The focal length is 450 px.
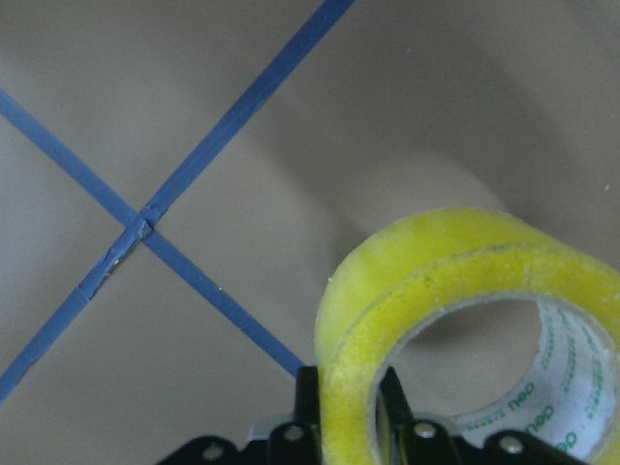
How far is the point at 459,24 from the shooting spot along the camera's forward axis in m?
0.197

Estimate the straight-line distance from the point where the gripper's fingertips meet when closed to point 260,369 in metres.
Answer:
0.088

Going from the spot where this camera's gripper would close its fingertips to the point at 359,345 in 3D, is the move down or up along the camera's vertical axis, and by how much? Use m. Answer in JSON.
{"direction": "up", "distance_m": 0.026}

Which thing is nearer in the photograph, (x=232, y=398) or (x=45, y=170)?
(x=45, y=170)

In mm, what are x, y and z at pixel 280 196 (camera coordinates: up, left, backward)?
(16, 17, -217)

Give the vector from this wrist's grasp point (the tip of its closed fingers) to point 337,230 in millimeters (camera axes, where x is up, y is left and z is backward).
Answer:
(60, 0, -59)

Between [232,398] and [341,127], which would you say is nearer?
[341,127]

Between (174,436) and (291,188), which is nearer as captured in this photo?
(291,188)

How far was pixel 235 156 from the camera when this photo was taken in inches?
8.41

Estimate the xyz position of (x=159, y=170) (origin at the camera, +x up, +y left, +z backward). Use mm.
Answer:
(29, 76, -217)

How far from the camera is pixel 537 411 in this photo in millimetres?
176

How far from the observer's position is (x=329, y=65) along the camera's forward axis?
20.3 cm

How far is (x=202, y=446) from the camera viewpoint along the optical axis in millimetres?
104

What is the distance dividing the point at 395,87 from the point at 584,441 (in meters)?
0.156

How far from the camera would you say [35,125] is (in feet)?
0.705

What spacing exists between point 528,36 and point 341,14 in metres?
0.083

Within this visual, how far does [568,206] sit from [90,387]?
26.4cm

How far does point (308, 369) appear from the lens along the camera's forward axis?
0.155 metres

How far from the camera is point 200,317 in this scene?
0.232 m

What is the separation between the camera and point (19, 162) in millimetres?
219

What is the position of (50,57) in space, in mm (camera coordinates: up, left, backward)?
(80, 124, -208)

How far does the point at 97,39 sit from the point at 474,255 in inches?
7.50

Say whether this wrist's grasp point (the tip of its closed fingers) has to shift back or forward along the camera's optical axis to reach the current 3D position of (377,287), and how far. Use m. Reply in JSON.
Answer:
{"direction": "back", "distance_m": 0.023}

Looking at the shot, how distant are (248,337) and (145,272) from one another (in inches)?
2.45

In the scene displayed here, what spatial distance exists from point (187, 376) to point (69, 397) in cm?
6.9
